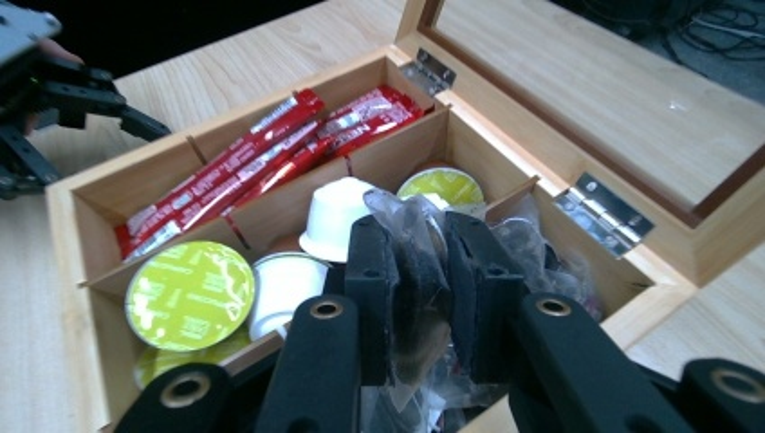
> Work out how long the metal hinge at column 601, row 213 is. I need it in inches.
1.4
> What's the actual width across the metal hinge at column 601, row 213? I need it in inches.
0.8
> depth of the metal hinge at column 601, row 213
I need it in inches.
7.0
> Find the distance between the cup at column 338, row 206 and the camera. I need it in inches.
7.6
